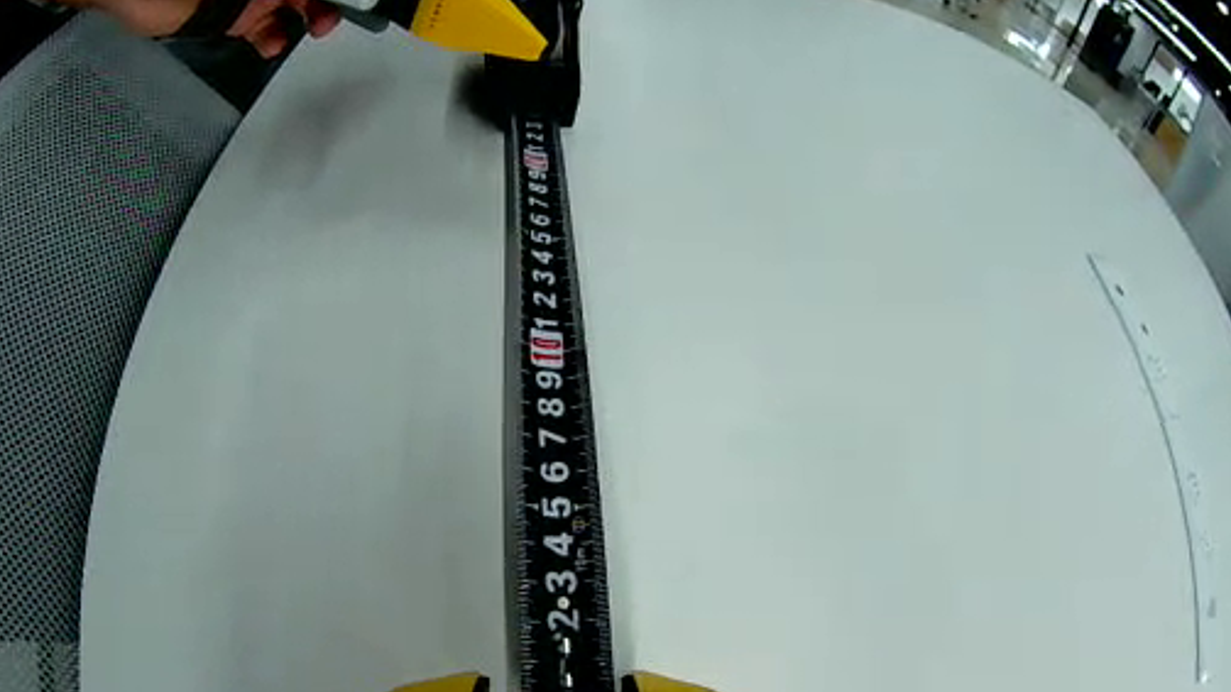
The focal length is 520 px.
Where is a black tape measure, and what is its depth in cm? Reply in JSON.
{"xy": [554, 468], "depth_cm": 14.4}
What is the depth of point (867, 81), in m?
0.243
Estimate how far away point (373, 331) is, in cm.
17.7
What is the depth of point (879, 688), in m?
0.121
